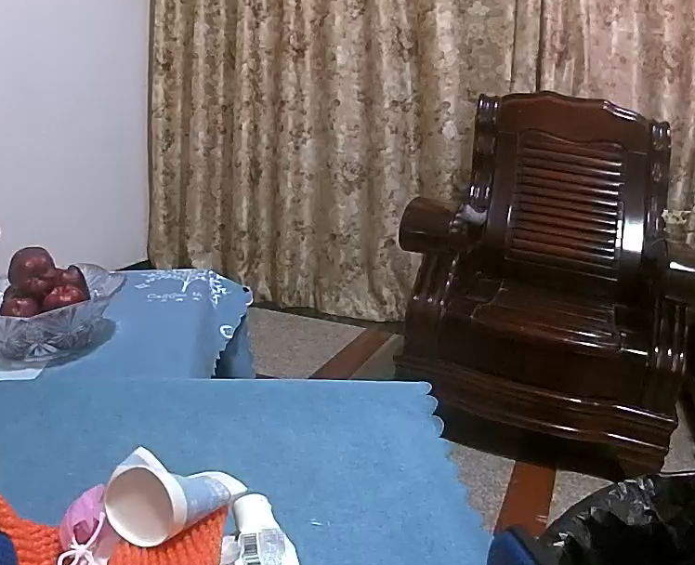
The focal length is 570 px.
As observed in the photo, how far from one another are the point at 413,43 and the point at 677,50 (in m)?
1.042

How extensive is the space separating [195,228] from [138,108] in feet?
2.167

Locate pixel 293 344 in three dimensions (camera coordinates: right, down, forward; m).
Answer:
(-0.207, 0.236, 2.178)

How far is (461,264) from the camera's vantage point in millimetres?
1611

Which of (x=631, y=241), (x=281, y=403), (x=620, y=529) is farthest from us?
(x=631, y=241)

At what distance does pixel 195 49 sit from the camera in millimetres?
2460

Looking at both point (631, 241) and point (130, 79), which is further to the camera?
point (130, 79)

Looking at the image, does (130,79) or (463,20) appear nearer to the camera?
(463,20)

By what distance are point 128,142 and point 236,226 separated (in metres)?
0.679

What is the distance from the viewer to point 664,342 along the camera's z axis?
1292 millimetres

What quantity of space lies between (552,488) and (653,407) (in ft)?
1.096

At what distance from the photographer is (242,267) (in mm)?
2573

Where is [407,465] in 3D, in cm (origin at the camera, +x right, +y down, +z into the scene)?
(6.2, 17.5, 53.7)

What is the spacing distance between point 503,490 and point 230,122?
6.369ft

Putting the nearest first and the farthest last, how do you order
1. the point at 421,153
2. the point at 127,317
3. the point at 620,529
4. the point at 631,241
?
the point at 620,529
the point at 127,317
the point at 631,241
the point at 421,153

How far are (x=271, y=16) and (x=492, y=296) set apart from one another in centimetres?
154.4

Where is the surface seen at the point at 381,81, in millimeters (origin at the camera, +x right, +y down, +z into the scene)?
(158, -824, 2245)

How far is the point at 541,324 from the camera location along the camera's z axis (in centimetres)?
144.6

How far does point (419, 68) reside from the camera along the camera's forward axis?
218.0cm

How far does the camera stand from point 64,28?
6.620 ft

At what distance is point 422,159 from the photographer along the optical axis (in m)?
2.267

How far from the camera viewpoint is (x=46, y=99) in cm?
200.2

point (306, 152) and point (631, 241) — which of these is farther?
point (306, 152)
